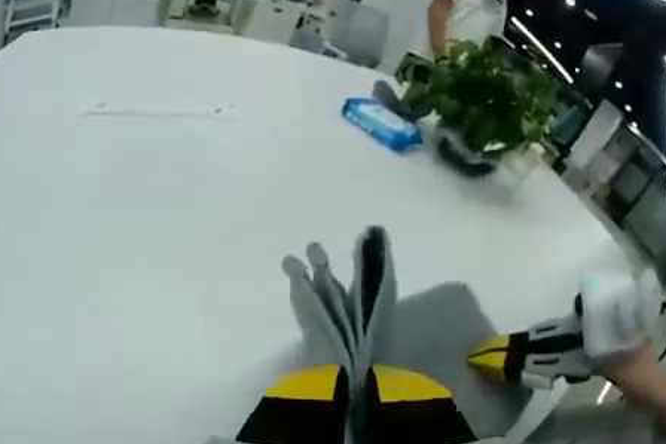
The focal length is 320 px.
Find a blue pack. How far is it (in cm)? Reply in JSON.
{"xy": [369, 115], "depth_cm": 62.2}
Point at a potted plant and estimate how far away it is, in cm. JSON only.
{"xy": [494, 107], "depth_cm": 56.8}
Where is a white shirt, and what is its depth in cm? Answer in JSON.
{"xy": [477, 15], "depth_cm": 120.2}
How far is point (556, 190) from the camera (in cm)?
116.0
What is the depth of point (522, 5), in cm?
393.1
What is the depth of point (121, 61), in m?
0.469
